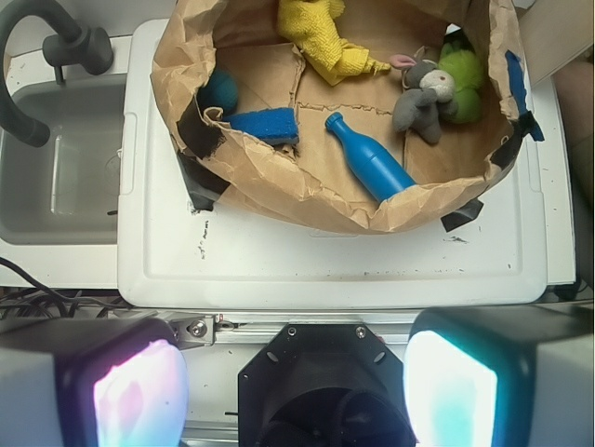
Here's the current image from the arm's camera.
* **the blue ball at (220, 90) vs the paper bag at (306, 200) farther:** the blue ball
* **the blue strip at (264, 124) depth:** 26 cm
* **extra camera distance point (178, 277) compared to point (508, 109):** 12 cm
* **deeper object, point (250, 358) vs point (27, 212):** point (27, 212)
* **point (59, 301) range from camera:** 31 cm
